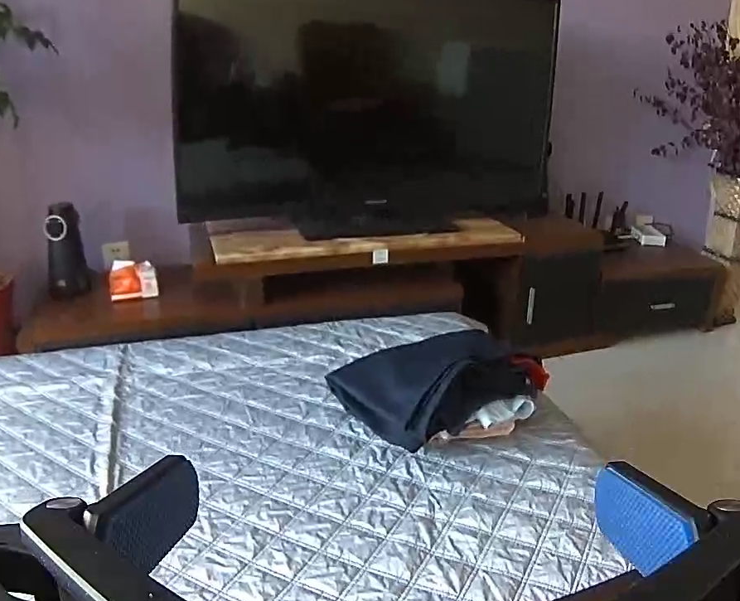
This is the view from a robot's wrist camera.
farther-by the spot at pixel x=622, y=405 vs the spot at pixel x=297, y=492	77 cm
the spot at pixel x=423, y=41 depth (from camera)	137 cm
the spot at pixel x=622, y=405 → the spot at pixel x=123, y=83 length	149 cm
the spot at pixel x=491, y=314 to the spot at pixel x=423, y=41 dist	71 cm
